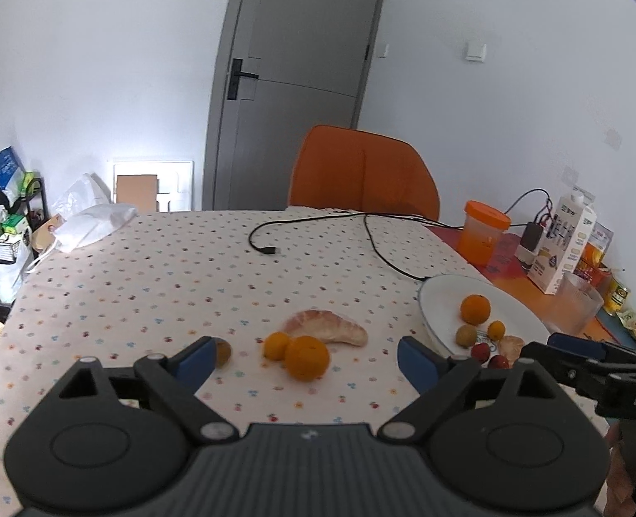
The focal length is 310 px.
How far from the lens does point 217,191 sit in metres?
1.68

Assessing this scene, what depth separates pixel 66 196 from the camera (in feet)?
3.73

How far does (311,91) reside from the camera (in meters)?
1.58

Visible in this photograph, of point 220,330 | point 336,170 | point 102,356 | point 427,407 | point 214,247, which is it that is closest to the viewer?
point 427,407

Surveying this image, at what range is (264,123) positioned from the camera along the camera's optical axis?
1585mm

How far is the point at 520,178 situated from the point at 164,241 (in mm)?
1044

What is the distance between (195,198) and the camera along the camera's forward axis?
5.414ft

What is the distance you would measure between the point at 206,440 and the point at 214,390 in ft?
0.64

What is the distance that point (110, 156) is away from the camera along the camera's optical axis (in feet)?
4.38

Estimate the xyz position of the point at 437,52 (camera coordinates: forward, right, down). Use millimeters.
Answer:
(1110, 550, -943)

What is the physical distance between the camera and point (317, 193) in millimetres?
765

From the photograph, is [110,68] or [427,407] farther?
[110,68]

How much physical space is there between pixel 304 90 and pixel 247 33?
471 millimetres

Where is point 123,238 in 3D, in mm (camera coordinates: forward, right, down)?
(394, -287, -31)

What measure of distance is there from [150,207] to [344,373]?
1.60 m

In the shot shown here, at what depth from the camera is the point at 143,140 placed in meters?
1.38

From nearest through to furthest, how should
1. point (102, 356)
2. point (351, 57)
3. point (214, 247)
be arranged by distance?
point (102, 356) < point (214, 247) < point (351, 57)

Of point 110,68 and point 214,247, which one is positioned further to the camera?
point 110,68

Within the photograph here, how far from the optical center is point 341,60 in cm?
153.8

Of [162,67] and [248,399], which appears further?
[162,67]

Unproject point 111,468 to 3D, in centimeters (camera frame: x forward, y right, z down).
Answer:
(3.9, -3.9, 4.0)

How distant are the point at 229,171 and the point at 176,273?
143.3cm

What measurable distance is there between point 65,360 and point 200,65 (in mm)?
1597
